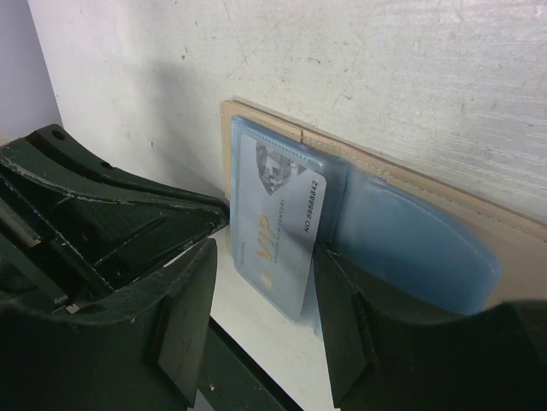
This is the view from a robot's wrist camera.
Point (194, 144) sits 227 mm from the camera.
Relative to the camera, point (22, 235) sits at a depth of 178 mm.
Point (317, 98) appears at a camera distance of 138 mm.
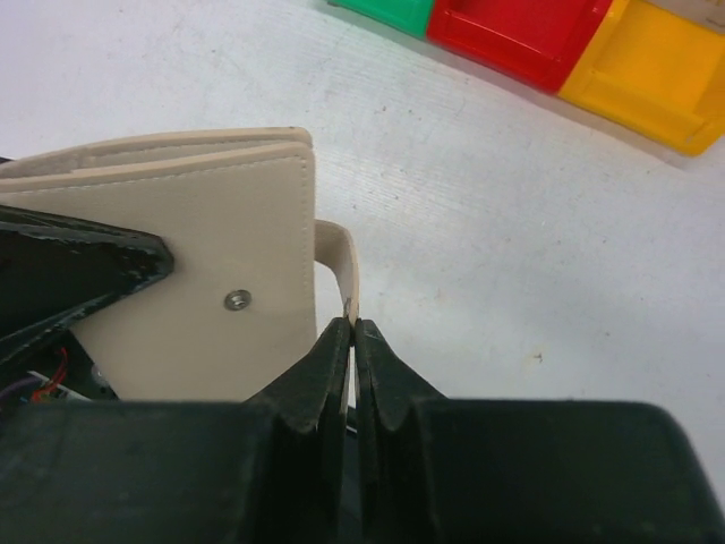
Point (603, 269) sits 382 mm from the camera.
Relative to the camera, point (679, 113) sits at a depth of 333 mm.
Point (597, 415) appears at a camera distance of 34 mm.
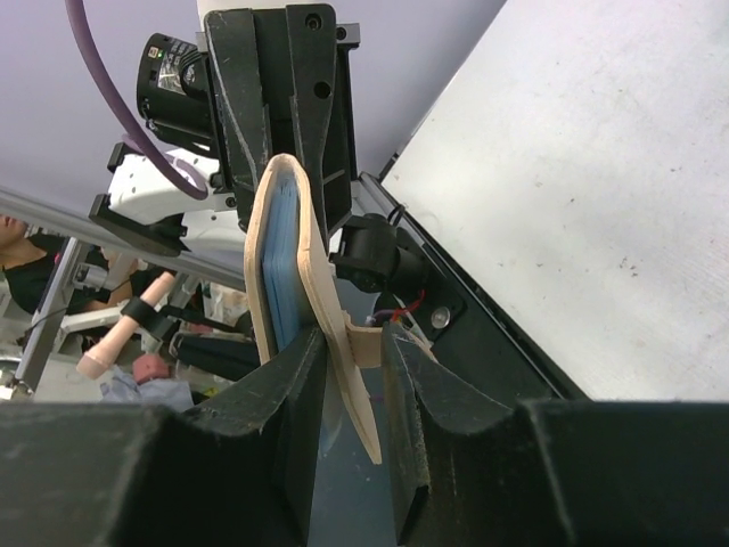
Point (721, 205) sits 387 mm from the camera.
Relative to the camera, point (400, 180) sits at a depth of 762 mm.
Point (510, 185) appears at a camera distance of 574 mm.
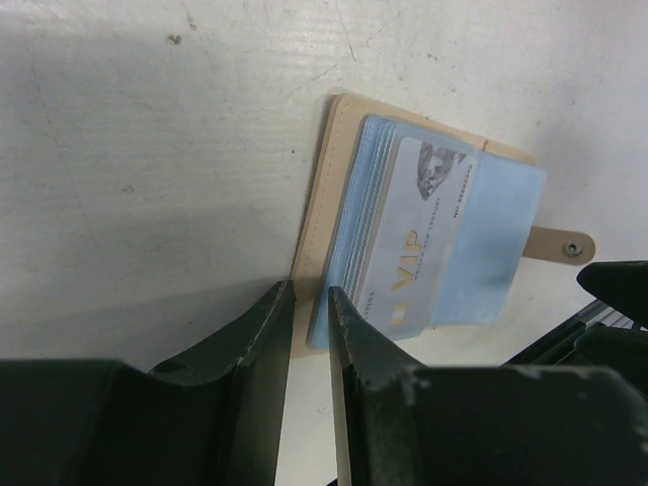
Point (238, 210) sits 129 mm from the camera.
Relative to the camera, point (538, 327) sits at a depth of 357 mm.
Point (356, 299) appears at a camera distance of 163 mm.
